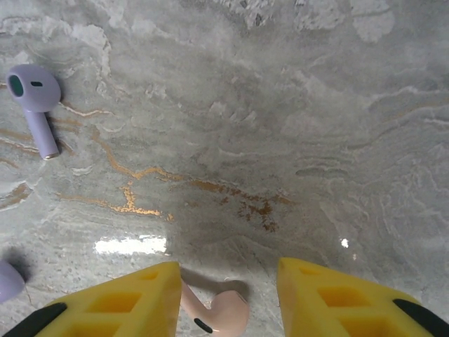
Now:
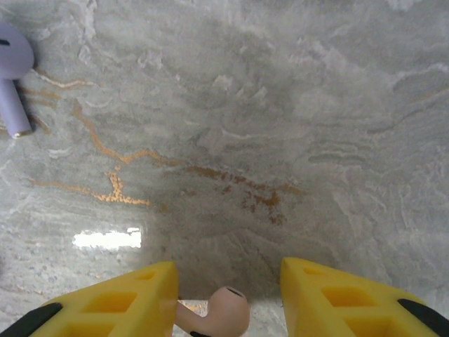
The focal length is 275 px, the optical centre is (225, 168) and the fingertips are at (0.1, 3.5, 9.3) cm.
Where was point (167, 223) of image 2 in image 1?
[173, 231]
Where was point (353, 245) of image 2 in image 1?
[340, 250]
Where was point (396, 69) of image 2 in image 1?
[370, 92]
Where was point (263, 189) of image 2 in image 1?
[256, 200]
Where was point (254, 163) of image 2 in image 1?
[247, 177]
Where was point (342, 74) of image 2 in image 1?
[322, 98]
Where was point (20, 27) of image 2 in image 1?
[50, 68]
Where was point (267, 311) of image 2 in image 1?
[265, 310]
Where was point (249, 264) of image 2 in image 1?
[247, 267]
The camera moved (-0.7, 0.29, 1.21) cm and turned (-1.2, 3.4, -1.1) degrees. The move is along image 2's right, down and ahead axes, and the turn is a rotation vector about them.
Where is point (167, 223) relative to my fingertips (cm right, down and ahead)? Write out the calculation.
In image 1: (173, 231)
Lens distortion: small
Without the rotation = (173, 231) rotated by (1.2, -3.4, 1.1) degrees = (155, 225)
Shift in x = 155 - 167 = -12 px
Pixels from centre = 155 - 225 = -70 px
Depth = (focal length × move right - pixels from centre × move ahead) / shift = (275 × (-0.7) - (-70) × 1.21) / (-12) = (-192.5 - (-84.7)) / (-12) = -107.8 / (-12) = 9.0 cm
Right of the camera = (x - centre x) × depth / focal length = (167 - 225) × 9.0 / 275 = -1.9 cm
Down from the camera = (y - centre y) × depth / focal length = (223 - 168) × 9.0 / 275 = 1.8 cm
From the fingertips = (right, down, depth) - fingertips = (-1.9, 1.8, 9.0) - (0.1, 3.5, 9.3) = (-2.0, -1.7, -0.3) cm
Between the fingers? no
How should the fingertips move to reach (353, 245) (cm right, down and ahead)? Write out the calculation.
In image 1: (340, 250)
Lens distortion: small
Without the rotation = (340, 250) rotated by (1.2, -3.4, 1.1) degrees = (319, 244)
Shift in x = 319 - 353 = -34 px
Pixels from centre = 319 - 225 = 94 px
Depth = (focal length × move right - pixels from centre × move ahead) / shift = (275 × (-0.7) - 94 × 1.21) / (-34) = (-192.5 - 113.74) / (-34) = -306.24 / (-34) = 9.0 cm
Right of the camera = (x - centre x) × depth / focal length = (353 - 225) × 9.0 / 275 = 4.2 cm
Down from the camera = (y - centre y) × depth / focal length = (245 - 168) × 9.0 / 275 = 2.5 cm
From the fingertips = (right, down, depth) - fingertips = (4.2, 2.5, 9.0) - (0.1, 3.5, 9.3) = (4.1, -1.0, -0.3) cm
Between the fingers? maybe
